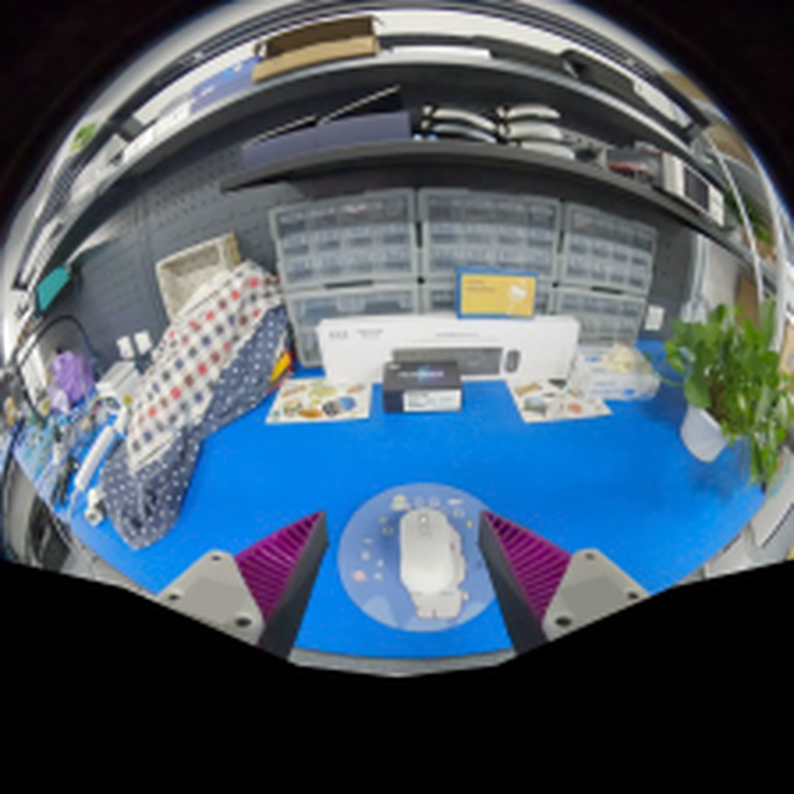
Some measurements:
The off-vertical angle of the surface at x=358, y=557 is 90°.
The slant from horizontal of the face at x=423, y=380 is 3°.
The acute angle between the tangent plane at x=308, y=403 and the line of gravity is 89°.
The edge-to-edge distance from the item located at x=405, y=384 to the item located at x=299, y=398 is 32 millimeters.
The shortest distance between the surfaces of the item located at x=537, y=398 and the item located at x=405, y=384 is 112 millimeters.
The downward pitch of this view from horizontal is 38°.
